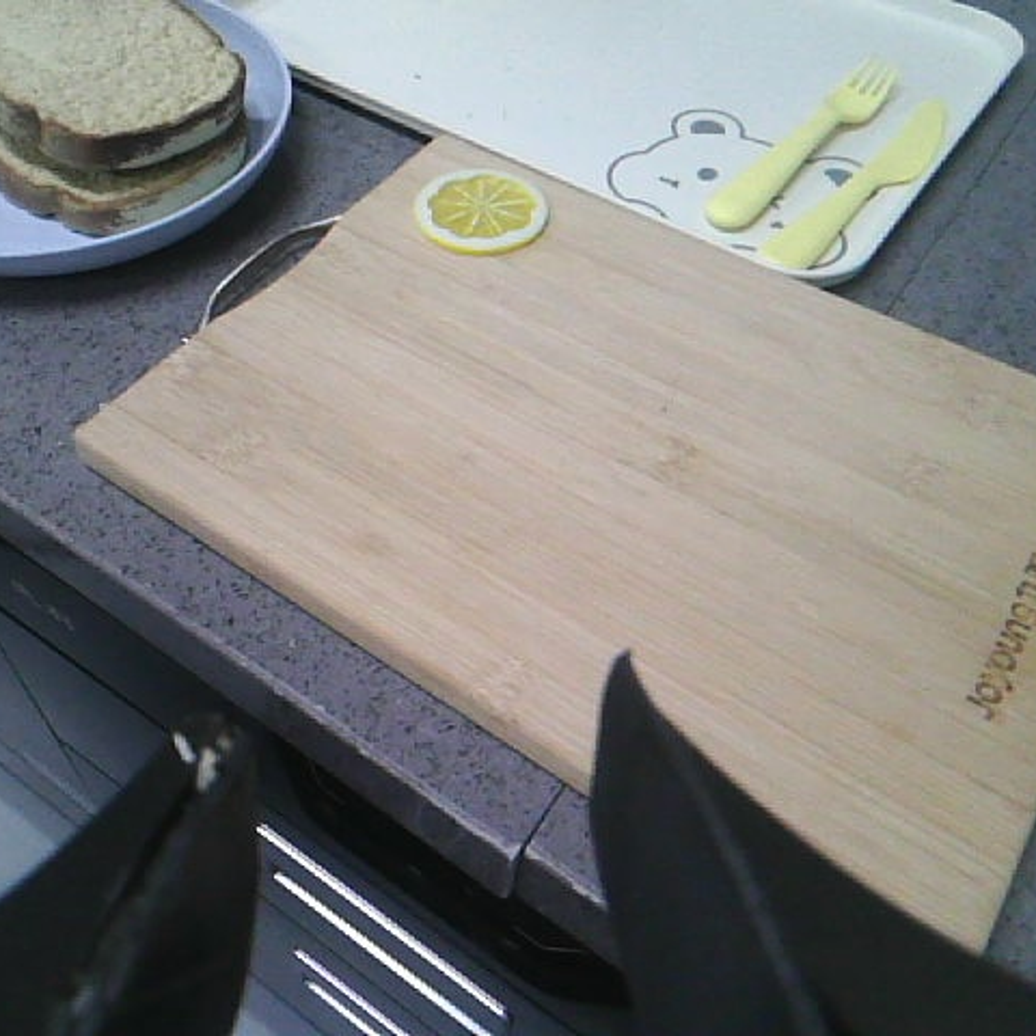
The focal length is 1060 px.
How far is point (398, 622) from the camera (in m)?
0.342
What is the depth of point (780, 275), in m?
0.440
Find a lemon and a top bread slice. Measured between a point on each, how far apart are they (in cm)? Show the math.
Lemon: at (473, 210), depth ≈ 46.3 cm
Top bread slice: at (113, 85), depth ≈ 46.2 cm
Difference across the image ≈ 16.5 cm
Depth difference = 46.3 - 46.2 = 0.1 cm
Distance = √(difference across the image² + depth difference²) = √(16.5² + 0.1²) = 16.5 cm
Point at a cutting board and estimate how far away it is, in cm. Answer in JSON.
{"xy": [588, 443], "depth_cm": 38.6}
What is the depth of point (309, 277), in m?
0.443
